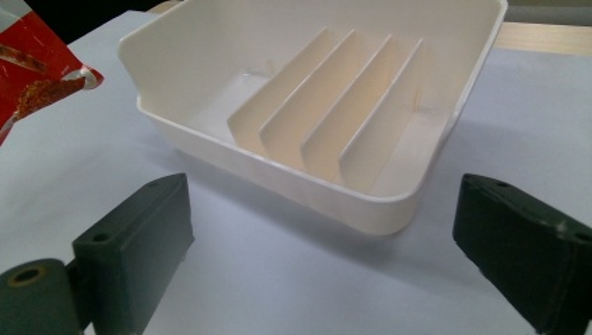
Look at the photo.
lens-to-pixel (60, 250) distance:
21.5 cm
distance pixel (74, 102) to the packet seen at (35, 63):
19.8 cm
